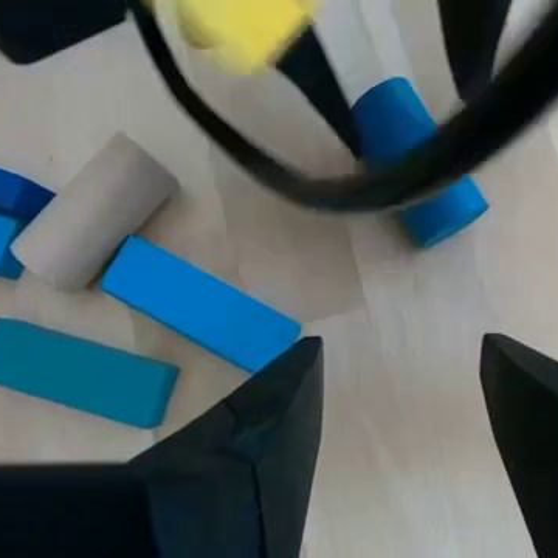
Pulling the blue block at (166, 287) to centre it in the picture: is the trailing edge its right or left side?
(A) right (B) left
(B) left
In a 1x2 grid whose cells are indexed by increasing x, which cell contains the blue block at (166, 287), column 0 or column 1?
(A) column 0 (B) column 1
(A) column 0
